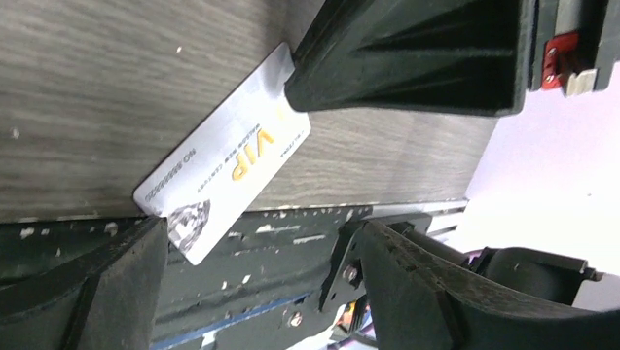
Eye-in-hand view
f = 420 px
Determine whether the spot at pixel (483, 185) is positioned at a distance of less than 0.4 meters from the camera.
nope

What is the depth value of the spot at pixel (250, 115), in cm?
Its depth is about 17 centimeters.

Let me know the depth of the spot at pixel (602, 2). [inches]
4 inches or so.

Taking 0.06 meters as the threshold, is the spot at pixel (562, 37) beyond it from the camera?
yep

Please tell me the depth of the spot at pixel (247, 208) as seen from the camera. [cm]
Roughly 19 centimeters from the viewpoint.

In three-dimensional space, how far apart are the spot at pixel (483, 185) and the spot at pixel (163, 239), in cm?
Roughly 57 centimeters.

